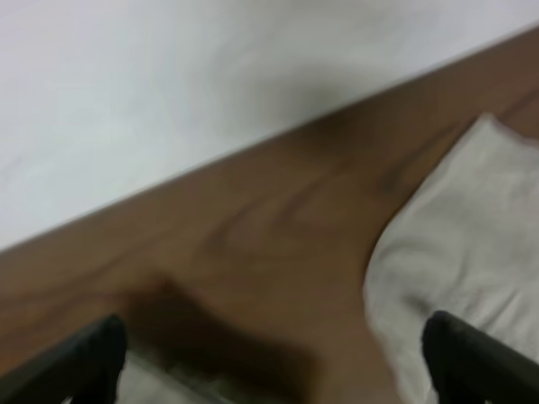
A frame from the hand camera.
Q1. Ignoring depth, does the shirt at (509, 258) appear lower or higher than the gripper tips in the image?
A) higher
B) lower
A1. A)

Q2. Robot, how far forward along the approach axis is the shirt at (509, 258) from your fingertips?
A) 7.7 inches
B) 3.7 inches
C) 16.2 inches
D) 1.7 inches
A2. A)

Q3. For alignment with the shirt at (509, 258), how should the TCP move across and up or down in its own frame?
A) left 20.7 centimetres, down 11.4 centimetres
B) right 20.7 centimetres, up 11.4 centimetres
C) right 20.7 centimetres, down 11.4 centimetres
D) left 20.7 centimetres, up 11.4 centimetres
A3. C)

